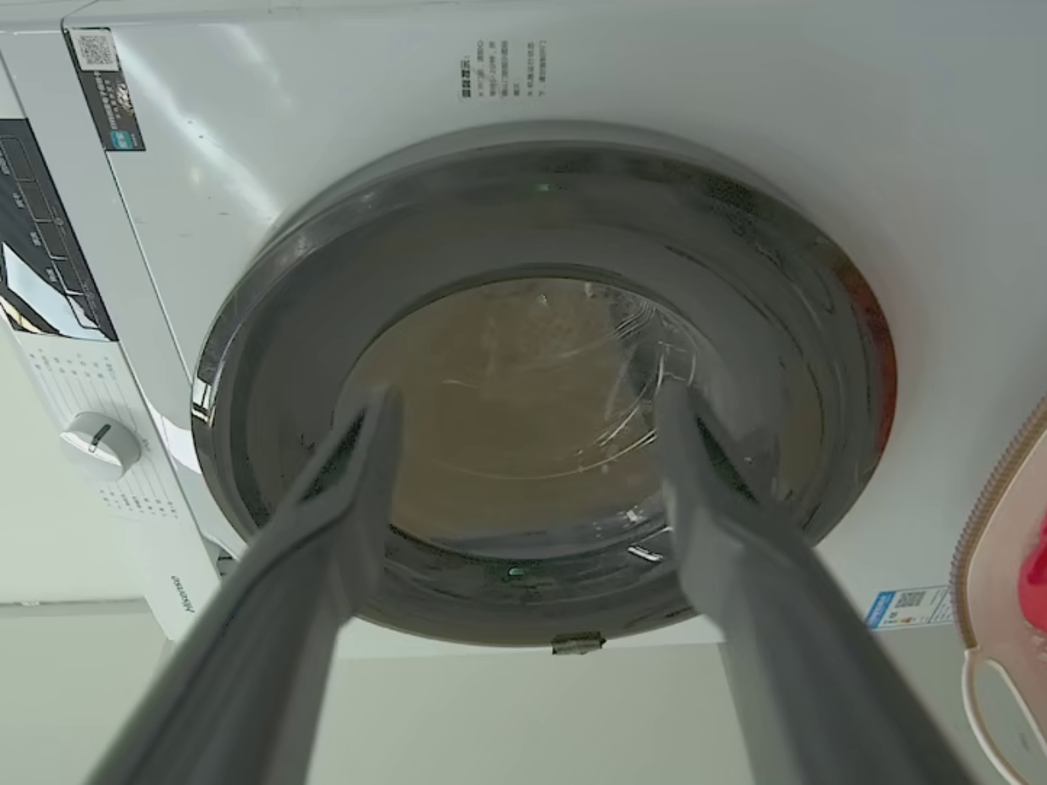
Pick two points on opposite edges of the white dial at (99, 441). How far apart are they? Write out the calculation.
Actual size ≈ 5.3 cm
Endpoints: (76, 418), (127, 469)
Size in the image = sqrt((127 - 76)^2 + (469 - 418)^2) = 72 px
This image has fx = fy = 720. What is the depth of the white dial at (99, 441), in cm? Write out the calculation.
Depth = focal length * actual size / size in the image = 720 * 5.3 / 72 = 53.0 cm
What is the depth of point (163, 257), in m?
0.442
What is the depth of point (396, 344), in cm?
48.5
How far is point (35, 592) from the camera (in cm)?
152.1
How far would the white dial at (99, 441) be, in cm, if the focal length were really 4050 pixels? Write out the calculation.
Depth = focal length * actual size / size in the image = 4050 * 5.3 / 72 = 298.1 cm
